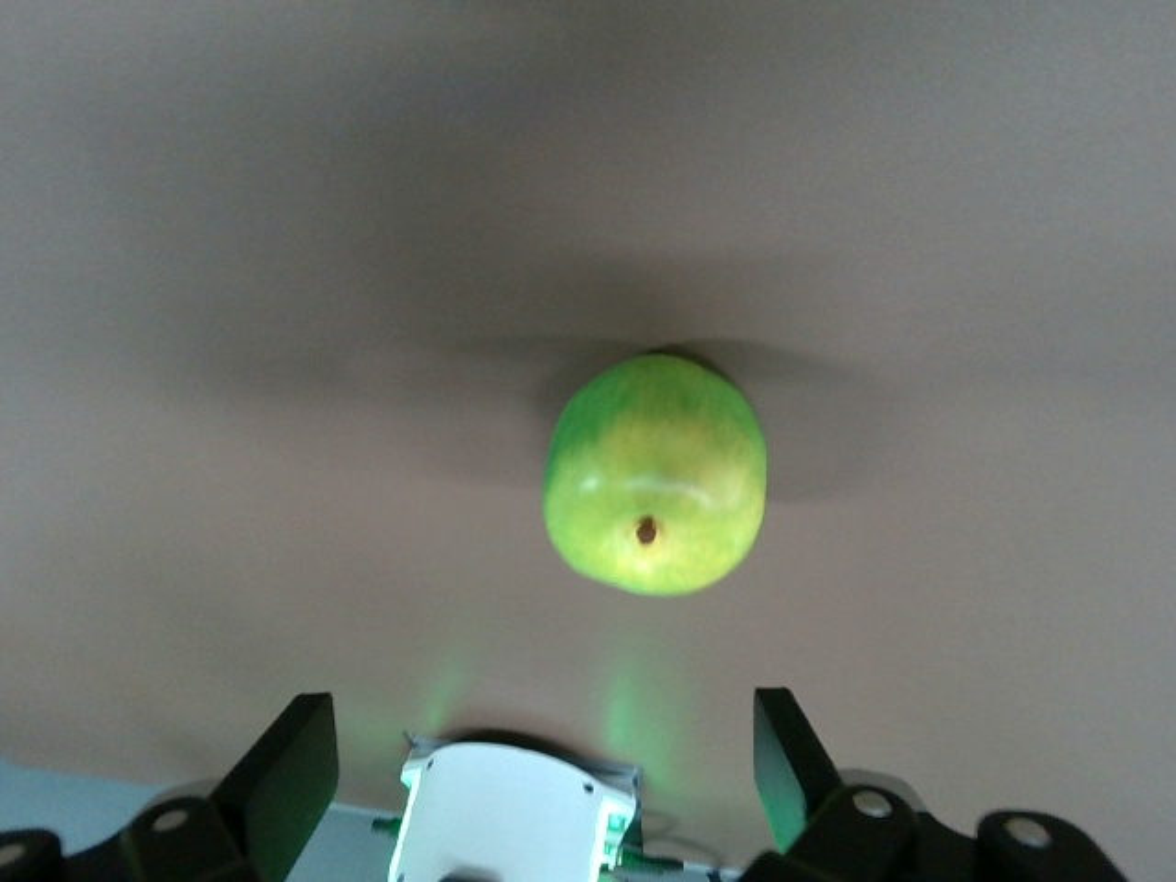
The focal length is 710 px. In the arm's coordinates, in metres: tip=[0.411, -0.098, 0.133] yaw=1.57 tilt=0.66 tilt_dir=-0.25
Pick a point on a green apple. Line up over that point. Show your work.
Green apple: at (655, 486)
Spot straight below the gripper: (609, 433)
Gap right in the picture ≈ 0.016 m
Gap up in the picture ≈ -0.007 m
Picture right, in the arm's axes = (cos(yaw), sin(yaw)) = (cos(1.57), sin(1.57)) = (0.001, 1.000)
Picture up, in the arm's axes = (-sin(yaw), cos(yaw)) = (-1.000, 0.001)
Move = gap right × picture right + gap up × picture up = 0.016 × (0.001, 1.000) + (-0.007) × (-1.000, 0.001) = (0.007, 0.016) m
Goal = tip + move = (0.411, -0.098) + (0.007, 0.016) = (0.418, -0.082) m
Distance to move = √(0.007² + 0.016²) = 0.017 m
Lined up before the move (within 0.02 m)? 0.017 < 0.02, so yes
